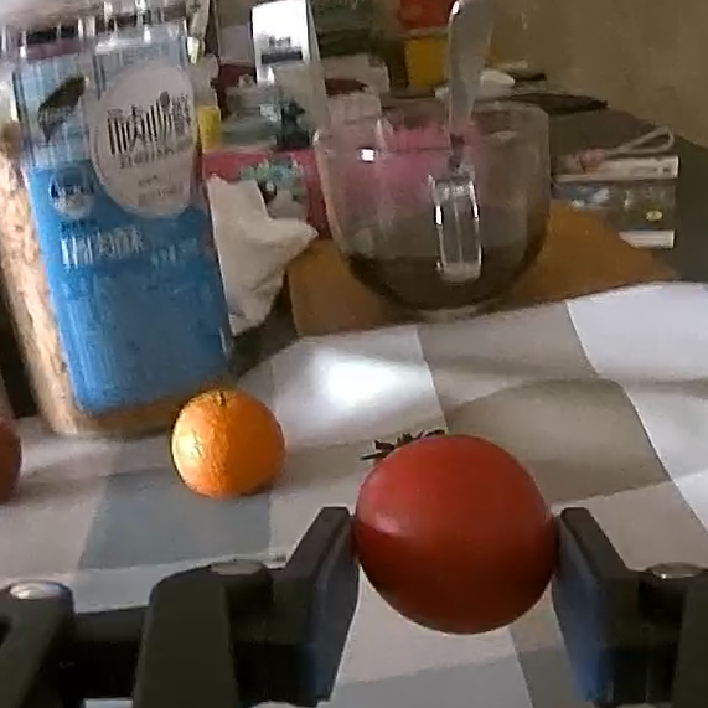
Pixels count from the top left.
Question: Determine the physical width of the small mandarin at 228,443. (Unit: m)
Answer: 0.039 m

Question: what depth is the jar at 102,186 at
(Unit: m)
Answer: 0.317 m

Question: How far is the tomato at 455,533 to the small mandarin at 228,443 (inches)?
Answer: 7.3 in

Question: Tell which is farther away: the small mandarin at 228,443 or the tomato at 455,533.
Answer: the small mandarin

